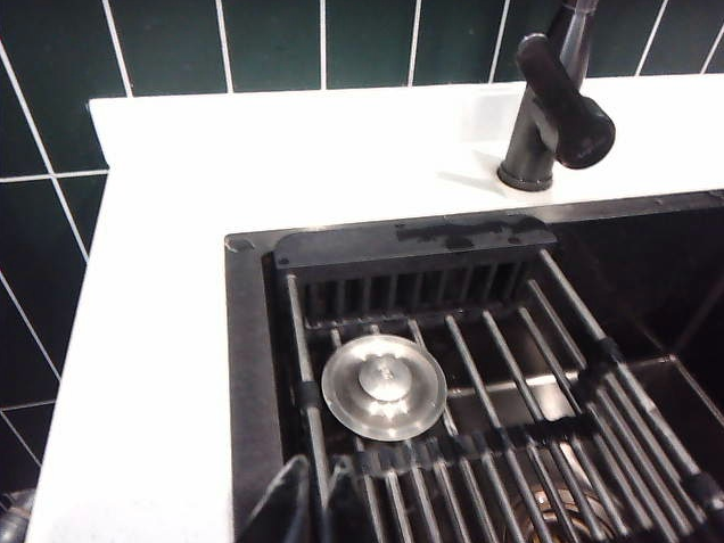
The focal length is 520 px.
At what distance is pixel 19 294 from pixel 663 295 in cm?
62.8

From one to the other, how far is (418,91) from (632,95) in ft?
0.724

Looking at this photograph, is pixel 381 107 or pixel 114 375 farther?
pixel 381 107

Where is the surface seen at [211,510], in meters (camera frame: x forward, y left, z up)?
(0.231, 0.067, -0.106)

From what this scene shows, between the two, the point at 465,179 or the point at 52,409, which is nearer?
the point at 465,179

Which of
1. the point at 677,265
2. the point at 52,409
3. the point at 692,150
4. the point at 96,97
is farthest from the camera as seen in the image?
the point at 52,409

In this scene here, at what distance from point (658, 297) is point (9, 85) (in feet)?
1.922

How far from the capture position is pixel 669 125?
1.776 feet

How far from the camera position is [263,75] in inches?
16.87

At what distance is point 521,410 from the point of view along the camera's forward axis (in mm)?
371

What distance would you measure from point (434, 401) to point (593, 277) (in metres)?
0.210

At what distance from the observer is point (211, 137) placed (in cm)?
44.0

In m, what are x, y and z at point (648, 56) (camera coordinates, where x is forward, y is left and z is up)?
(0.496, -0.276, 0.208)

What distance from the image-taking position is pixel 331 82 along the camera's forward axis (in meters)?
0.444

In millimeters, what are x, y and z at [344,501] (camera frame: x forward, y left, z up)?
(83, 3, -37)

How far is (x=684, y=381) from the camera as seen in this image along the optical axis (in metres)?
0.550

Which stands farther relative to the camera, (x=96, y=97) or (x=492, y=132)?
(x=492, y=132)

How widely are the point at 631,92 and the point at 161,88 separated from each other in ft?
1.422

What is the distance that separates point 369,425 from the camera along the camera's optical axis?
13.10 inches

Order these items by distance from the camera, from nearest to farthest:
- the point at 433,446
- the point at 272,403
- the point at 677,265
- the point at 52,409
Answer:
1. the point at 272,403
2. the point at 433,446
3. the point at 677,265
4. the point at 52,409

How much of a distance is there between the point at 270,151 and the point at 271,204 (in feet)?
0.224

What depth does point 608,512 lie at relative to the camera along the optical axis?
0.309 m

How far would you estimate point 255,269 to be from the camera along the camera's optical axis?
13.80 inches
